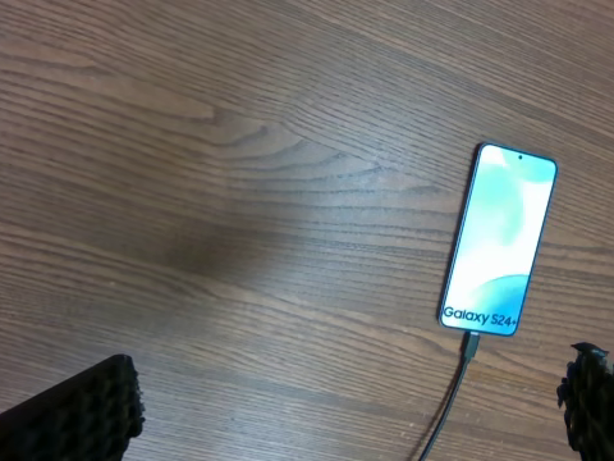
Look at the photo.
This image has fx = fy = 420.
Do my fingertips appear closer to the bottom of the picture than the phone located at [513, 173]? Yes.
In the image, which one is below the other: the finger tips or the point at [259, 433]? In the image, the point at [259, 433] is below the finger tips.
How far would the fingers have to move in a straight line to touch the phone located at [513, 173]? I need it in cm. Something like 29.6cm.
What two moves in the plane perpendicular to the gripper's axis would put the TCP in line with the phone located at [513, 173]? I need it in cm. It's 14.3cm to the right and 3.5cm down in the gripper's frame.
